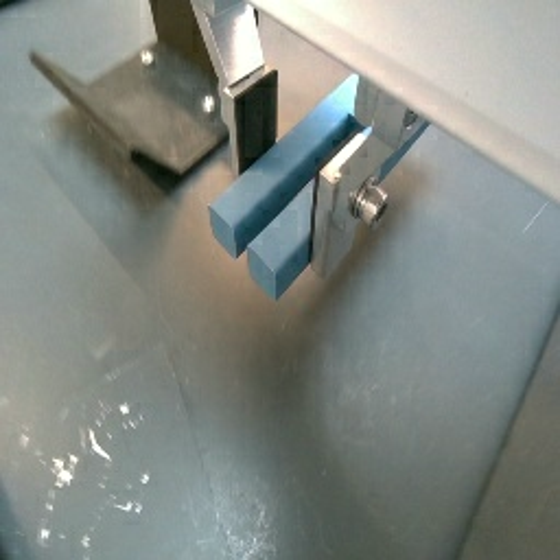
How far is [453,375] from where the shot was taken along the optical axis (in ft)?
0.539

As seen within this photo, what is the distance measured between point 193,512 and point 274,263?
84 mm

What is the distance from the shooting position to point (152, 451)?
150mm

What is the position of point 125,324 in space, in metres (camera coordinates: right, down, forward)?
(-0.078, 0.018, 0.179)

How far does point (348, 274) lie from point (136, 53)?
23.3 cm

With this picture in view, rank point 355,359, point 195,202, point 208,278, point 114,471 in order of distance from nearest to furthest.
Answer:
1. point 114,471
2. point 355,359
3. point 208,278
4. point 195,202

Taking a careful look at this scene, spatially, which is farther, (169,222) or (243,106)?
(169,222)

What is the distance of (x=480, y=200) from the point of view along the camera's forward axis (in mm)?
216

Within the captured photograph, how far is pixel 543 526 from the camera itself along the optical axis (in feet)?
0.378

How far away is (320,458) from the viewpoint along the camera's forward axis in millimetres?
148

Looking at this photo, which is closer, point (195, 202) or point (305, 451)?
point (305, 451)

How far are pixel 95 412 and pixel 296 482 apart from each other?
3.78 inches

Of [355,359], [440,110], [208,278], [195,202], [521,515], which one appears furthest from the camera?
[195,202]

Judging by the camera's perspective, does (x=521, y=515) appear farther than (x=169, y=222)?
No

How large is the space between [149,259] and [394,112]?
147 millimetres

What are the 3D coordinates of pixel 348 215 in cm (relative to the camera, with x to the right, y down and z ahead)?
(2.7, -1.7, 12.2)

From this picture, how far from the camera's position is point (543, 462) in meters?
0.128

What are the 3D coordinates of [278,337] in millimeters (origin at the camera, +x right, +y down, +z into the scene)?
(3, 22, 175)

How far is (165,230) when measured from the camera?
20.8 cm

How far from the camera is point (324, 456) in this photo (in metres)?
0.149

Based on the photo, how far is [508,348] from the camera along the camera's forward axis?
0.557 feet

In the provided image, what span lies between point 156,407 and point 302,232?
9.2 centimetres

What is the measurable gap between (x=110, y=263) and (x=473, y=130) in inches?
7.44
